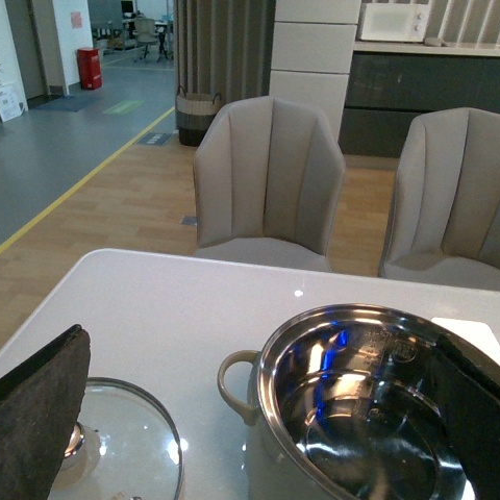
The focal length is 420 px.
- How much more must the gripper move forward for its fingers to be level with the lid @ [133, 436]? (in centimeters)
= 23.6
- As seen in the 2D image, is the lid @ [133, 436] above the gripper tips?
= no
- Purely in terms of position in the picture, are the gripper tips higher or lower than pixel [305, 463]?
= higher
